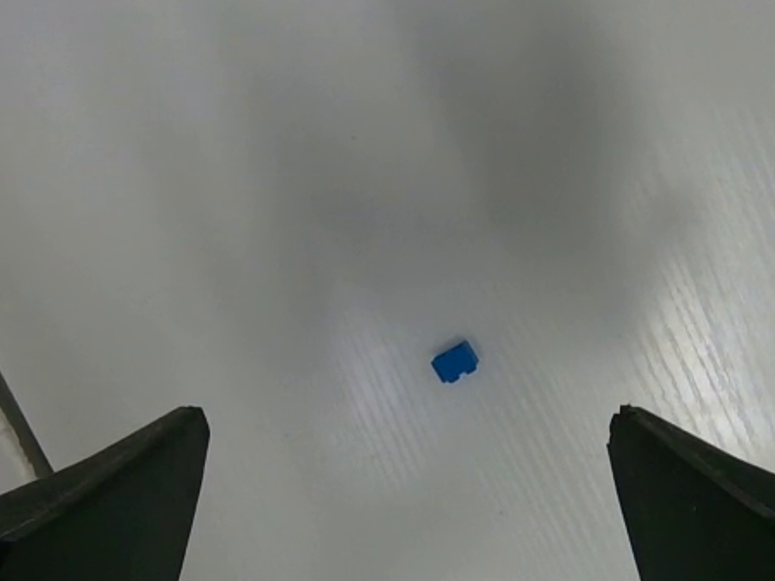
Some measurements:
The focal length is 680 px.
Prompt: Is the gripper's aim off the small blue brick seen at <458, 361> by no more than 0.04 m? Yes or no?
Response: no

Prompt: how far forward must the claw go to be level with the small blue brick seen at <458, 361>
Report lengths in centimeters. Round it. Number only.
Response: 8

